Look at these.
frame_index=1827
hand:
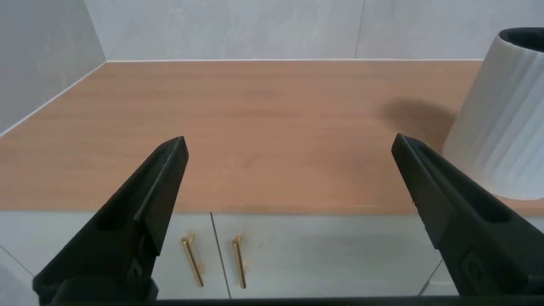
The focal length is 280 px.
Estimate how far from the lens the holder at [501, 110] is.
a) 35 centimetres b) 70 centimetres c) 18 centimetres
a) 35 centimetres
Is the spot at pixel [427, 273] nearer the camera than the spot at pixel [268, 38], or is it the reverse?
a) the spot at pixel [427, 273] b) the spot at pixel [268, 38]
a) the spot at pixel [427, 273]
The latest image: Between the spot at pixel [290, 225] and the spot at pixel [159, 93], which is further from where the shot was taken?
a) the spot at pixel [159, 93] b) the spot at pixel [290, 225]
a) the spot at pixel [159, 93]
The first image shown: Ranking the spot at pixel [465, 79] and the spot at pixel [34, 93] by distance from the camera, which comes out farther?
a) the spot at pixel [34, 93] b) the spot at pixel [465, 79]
b) the spot at pixel [465, 79]
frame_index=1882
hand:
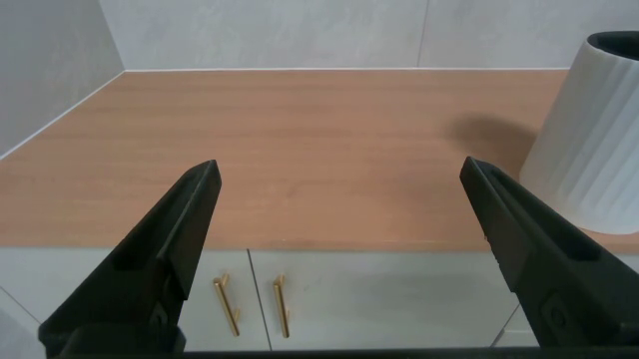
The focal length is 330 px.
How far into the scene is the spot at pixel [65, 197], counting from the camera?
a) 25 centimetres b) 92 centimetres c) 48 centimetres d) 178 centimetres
c) 48 centimetres
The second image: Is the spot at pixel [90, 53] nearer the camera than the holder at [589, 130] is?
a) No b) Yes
a) No
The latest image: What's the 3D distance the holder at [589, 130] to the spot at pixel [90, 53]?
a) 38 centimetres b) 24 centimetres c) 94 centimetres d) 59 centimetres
c) 94 centimetres
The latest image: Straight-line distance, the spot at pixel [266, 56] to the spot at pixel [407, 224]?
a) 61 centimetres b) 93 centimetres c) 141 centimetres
a) 61 centimetres
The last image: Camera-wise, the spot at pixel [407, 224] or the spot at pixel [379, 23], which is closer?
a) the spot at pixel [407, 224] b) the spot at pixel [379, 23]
a) the spot at pixel [407, 224]
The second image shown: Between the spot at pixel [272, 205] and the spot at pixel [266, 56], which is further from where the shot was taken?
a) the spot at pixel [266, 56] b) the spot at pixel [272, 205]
a) the spot at pixel [266, 56]
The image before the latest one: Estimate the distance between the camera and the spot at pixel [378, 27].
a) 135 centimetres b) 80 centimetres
b) 80 centimetres
